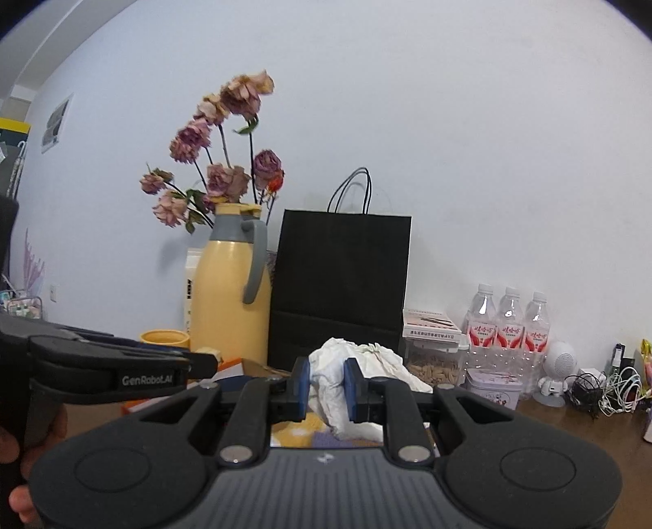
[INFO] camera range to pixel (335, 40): 61 centimetres
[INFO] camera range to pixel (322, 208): 66 centimetres
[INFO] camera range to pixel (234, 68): 70 centimetres
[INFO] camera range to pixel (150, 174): 58 centimetres
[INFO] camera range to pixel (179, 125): 77 centimetres
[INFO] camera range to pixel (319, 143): 65 centimetres
